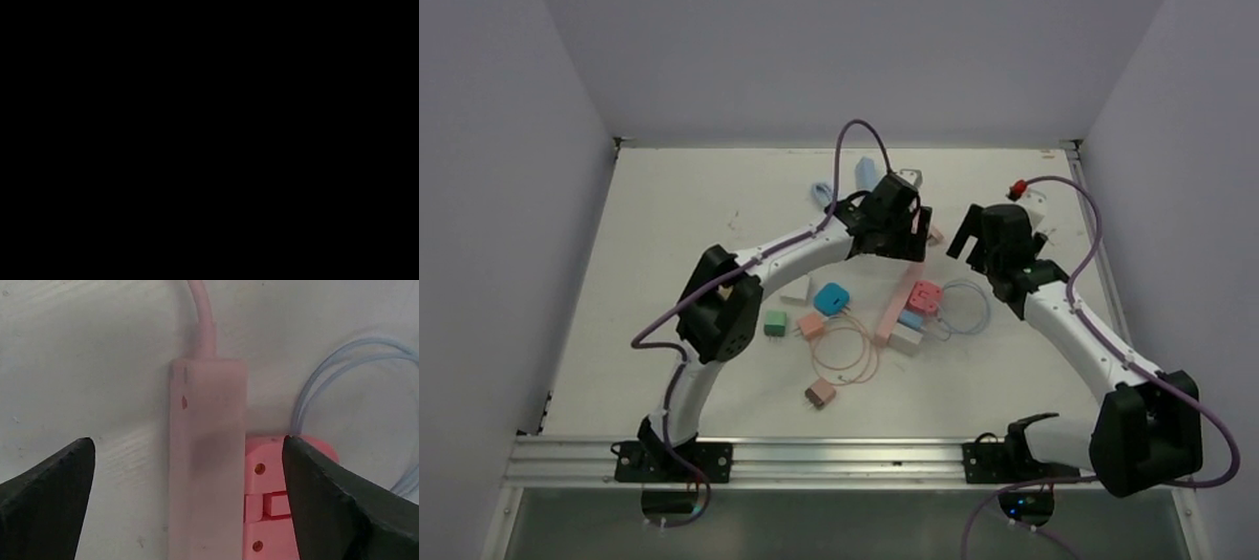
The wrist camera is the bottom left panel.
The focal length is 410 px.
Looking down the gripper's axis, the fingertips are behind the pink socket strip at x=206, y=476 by 0.3 inches.
